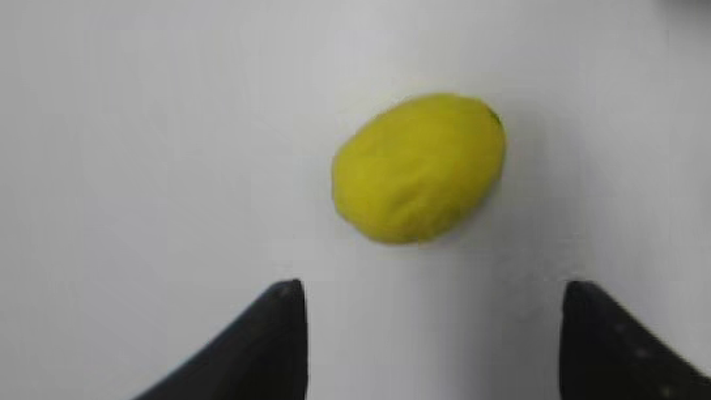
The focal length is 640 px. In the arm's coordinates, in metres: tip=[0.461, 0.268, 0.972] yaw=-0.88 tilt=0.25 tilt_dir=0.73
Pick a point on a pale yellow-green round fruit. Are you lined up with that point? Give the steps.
Pale yellow-green round fruit: pixel (418, 167)
Spot straight below the gripper: (432, 190)
Error right in the picture ≈ -0.006 m
Error up in the picture ≈ 0.010 m
Picture right, in the arm's axes = (cos(yaw), sin(yaw)) = (cos(-0.88), sin(-0.88)) = (0.637, -0.771)
Picture up, in the arm's axes = (-sin(yaw), cos(yaw)) = (0.771, 0.637)
Move = error right × picture right + error up × picture up = -0.006 × (0.637, -0.771) + 0.010 × (0.771, 0.637) = (0.004, 0.011) m
Target = tip + move = (0.461, 0.268) + (0.004, 0.011) = (0.465, 0.279) m
Length of the move = √(0.004² + 0.011²) = 0.012 m
Lined up (within 0.02 m)? 0.012 < 0.02, so yes
